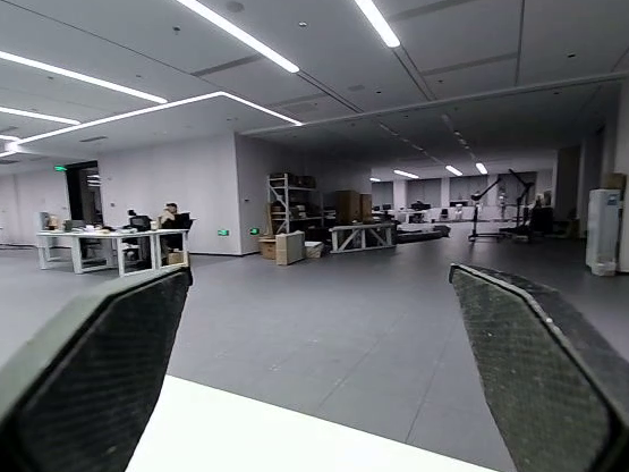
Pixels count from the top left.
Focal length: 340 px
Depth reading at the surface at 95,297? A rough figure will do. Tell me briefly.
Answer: The surface at 95,297 has a depth from the camera of 3 in.
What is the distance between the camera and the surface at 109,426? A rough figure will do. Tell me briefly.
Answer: The distance between the lens and the surface at 109,426 is 3 in.
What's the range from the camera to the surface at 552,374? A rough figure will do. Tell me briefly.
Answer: The distance between the lens and the surface at 552,374 is 2 in.
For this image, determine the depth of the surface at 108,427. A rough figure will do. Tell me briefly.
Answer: The camera sees the surface at 108,427 at a depth of 3 in.
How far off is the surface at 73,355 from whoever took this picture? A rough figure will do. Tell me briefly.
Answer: Looking through the camera, the surface at 73,355 is about 2 in away.
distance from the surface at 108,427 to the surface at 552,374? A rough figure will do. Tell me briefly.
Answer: Measured point to point, the surface at 108,427 and the surface at 552,374 are 3 in apart.
